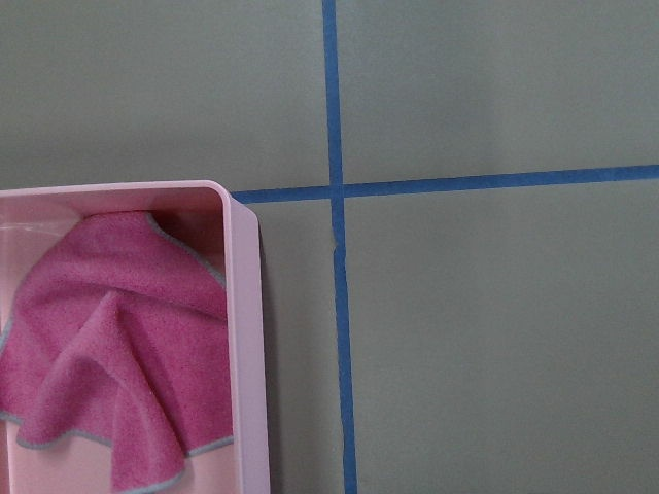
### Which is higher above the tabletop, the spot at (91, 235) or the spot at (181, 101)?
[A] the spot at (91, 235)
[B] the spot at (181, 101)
[A] the spot at (91, 235)

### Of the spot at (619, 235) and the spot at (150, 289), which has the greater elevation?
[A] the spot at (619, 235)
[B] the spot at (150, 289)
[B] the spot at (150, 289)

